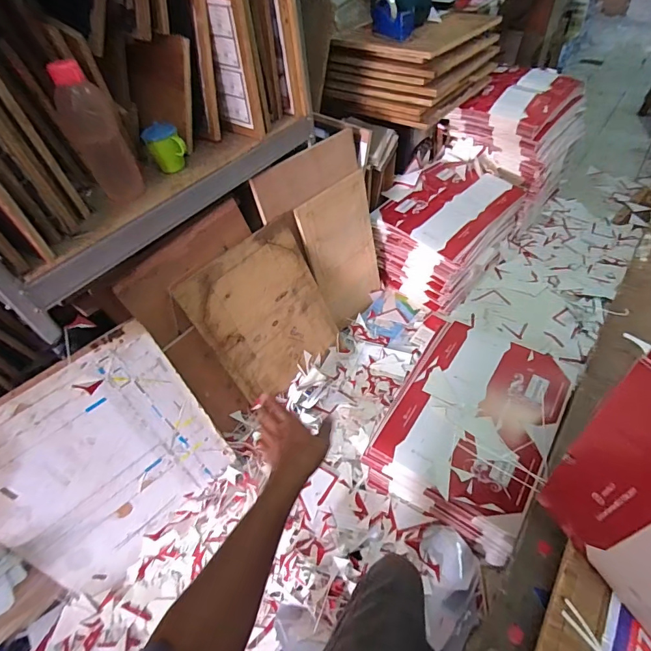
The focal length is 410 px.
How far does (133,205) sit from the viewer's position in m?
0.956

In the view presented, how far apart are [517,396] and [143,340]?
0.994 m

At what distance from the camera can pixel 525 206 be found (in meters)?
1.787

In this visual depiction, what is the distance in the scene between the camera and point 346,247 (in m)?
1.461

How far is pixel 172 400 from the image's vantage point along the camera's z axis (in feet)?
3.504

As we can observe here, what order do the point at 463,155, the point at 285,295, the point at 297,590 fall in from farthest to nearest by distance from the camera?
the point at 463,155, the point at 285,295, the point at 297,590

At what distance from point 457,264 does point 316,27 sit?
2.999ft

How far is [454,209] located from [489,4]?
0.966 m

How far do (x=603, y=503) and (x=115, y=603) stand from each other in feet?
4.017

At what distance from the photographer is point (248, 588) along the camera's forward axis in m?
0.451

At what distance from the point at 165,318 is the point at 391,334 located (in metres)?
0.843

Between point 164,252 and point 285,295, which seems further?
point 285,295

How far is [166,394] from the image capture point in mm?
1057

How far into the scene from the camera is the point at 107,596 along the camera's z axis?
1.090 metres

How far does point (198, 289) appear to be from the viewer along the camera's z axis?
3.653 feet

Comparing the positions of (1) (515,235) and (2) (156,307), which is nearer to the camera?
(2) (156,307)

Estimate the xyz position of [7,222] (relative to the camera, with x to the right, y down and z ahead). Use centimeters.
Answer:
(-53.8, -17.5, 71.8)

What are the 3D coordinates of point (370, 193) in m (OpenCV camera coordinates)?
(0.171, -0.504, 1.532)

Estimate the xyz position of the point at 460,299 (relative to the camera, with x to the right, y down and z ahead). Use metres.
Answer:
(0.567, -0.112, 1.681)

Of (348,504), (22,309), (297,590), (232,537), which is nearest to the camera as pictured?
(232,537)

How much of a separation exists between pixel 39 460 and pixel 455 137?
1877mm

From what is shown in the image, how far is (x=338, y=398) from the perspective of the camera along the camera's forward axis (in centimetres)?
139.4

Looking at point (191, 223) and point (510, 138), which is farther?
point (510, 138)
